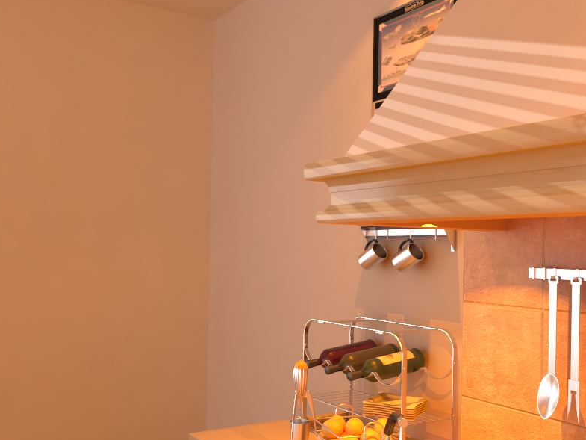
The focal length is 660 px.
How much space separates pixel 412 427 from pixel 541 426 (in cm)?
65

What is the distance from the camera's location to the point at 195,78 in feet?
11.5

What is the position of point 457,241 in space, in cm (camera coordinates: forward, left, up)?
(202, -50, -7)

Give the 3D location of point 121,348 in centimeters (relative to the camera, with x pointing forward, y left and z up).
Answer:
(325, 85, -63)

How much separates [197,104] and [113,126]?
0.47 m

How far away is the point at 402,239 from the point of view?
2234 millimetres

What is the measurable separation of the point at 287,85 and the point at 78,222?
119 centimetres

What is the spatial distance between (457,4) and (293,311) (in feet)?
5.43

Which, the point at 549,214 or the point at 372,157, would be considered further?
the point at 372,157

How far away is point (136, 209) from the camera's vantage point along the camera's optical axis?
332 centimetres

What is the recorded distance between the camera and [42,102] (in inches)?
122

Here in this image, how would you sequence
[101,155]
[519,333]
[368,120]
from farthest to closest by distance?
[101,155] > [368,120] > [519,333]

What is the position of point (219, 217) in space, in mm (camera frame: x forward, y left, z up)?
(3444, 383, 15)

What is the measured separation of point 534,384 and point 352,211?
664mm

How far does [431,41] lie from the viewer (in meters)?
1.42

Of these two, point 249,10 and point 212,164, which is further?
point 212,164

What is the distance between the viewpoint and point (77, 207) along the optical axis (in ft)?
10.4

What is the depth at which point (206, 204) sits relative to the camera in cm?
352

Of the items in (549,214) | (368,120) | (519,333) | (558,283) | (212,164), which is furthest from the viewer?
(212,164)

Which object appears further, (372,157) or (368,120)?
(368,120)

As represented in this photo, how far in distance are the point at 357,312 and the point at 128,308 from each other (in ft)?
4.46

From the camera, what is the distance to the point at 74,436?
312cm

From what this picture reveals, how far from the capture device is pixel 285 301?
2855mm
